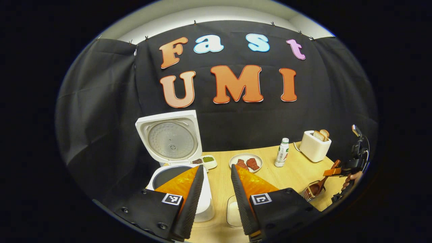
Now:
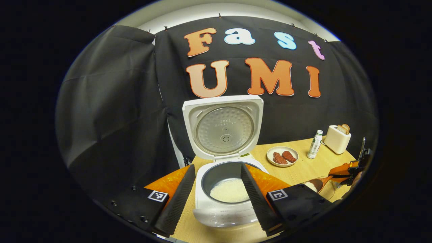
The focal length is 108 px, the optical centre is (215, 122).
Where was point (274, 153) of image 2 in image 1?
[239, 160]
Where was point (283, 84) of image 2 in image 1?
[250, 90]
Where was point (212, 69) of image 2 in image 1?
[181, 80]
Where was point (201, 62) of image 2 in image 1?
[172, 74]
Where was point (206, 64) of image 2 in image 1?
[176, 75]
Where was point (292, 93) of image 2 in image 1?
[260, 99]
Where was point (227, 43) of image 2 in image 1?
[196, 52]
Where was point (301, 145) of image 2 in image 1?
[271, 152]
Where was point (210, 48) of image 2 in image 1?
[180, 58]
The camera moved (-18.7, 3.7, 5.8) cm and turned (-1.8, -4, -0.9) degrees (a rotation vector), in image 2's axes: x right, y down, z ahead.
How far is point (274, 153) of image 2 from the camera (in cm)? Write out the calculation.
Match in image 1: (239, 160)
Lens distortion: too large to triangulate
Depth by eye ≈ 59.0 cm
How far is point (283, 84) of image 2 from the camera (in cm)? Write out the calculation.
Match in image 1: (250, 90)
Lens distortion: too large to triangulate
Depth by eye ≈ 62.0 cm
